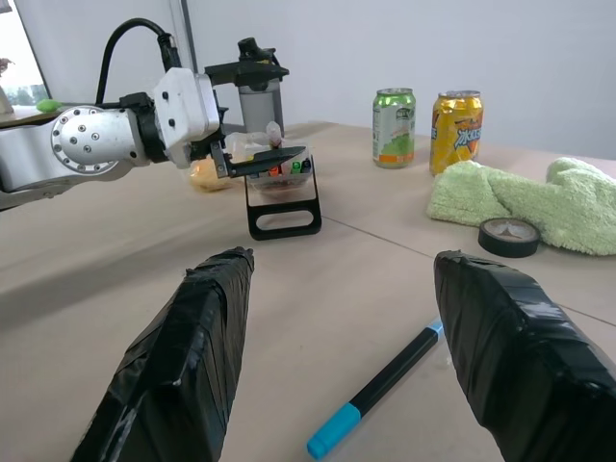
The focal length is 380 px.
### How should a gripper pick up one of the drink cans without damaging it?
Grip its sides gently, keeping it upright.

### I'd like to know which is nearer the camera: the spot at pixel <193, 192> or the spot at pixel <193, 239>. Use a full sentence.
Of the spot at pixel <193, 192> and the spot at pixel <193, 239>, the shallower in depth is the spot at pixel <193, 239>.

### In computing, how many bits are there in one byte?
Eight bits

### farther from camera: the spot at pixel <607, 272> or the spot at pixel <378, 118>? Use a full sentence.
Between the spot at pixel <378, 118> and the spot at pixel <607, 272>, the one that lies farther from the camera is the spot at pixel <378, 118>.

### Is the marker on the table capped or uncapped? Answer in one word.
Capped

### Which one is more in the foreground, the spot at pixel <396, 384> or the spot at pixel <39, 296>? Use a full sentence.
When the spot at pixel <396, 384> and the spot at pixel <39, 296> are compared by distance to the camera, the closer is the spot at pixel <396, 384>.

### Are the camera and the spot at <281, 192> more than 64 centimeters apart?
No.

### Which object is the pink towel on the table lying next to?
The towel is light green, not pink, and it lies next to a roll of black tape.

